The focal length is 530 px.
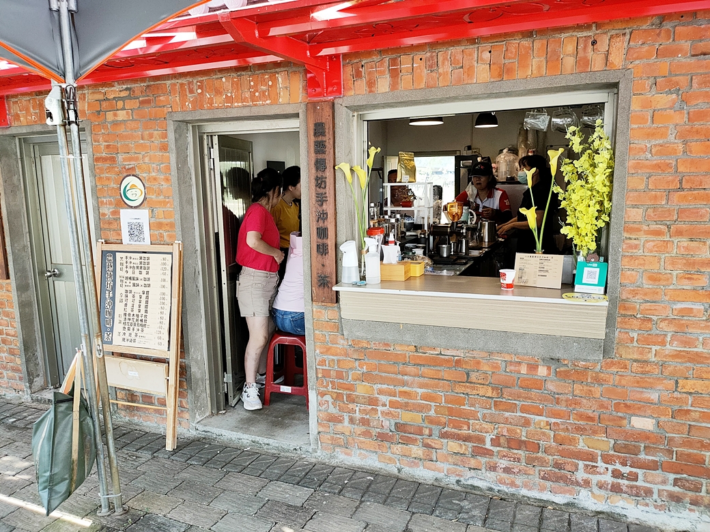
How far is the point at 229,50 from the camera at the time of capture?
3.22 meters

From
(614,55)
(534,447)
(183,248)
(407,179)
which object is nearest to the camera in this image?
(614,55)

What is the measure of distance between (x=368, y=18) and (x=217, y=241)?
2346mm

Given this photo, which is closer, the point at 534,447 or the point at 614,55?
the point at 614,55

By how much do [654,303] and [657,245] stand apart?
0.31 metres

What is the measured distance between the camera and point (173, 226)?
389 cm

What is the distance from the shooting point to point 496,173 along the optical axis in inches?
328

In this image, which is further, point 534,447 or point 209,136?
point 209,136

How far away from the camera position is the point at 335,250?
342 cm

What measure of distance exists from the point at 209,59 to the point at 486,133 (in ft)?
22.1

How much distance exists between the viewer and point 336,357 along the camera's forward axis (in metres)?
3.55

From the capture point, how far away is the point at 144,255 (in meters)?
3.93

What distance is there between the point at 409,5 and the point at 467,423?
2383 millimetres

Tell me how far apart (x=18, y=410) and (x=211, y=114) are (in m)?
3.26

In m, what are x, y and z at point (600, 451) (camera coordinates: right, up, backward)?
(1.39, -1.05, -2.99)

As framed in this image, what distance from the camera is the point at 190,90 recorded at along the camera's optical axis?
363cm

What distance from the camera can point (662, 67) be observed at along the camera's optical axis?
2586 millimetres

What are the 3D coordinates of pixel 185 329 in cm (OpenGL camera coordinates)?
(-130, -49, -403)

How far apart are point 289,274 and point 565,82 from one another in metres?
2.51

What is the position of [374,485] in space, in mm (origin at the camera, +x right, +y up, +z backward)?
(126, -1417, -3406)

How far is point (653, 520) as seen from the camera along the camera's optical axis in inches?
115

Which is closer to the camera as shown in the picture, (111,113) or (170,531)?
(170,531)

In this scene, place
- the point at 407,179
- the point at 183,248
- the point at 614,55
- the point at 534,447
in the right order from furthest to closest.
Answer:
1. the point at 407,179
2. the point at 183,248
3. the point at 534,447
4. the point at 614,55
